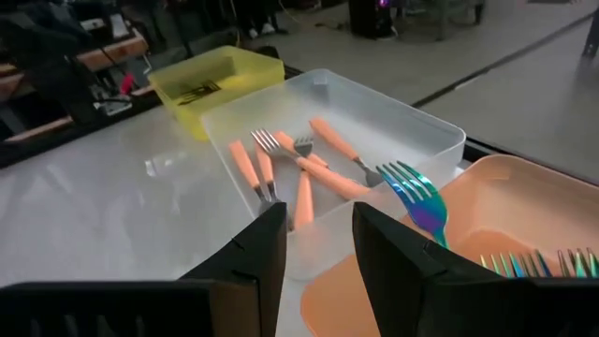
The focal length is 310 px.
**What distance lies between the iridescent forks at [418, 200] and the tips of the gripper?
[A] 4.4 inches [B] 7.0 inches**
A

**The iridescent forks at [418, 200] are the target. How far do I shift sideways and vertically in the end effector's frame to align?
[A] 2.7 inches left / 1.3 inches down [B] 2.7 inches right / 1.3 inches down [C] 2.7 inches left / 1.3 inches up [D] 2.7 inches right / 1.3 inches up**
B

